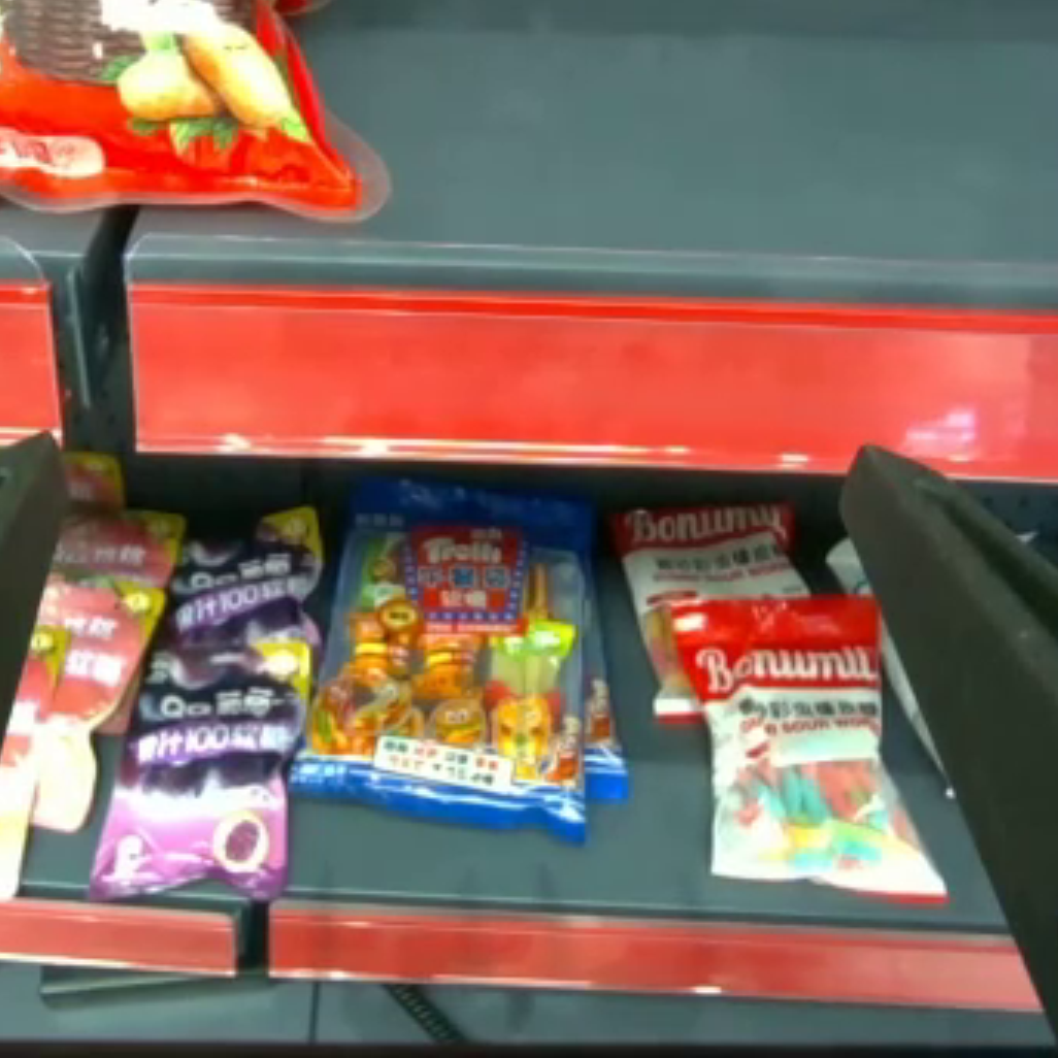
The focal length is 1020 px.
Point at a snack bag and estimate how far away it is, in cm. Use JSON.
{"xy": [774, 654], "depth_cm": 49.1}
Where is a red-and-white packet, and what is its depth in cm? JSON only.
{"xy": [700, 549], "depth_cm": 54.6}
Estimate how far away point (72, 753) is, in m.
0.47
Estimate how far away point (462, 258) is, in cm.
24.3
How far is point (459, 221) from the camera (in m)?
0.26
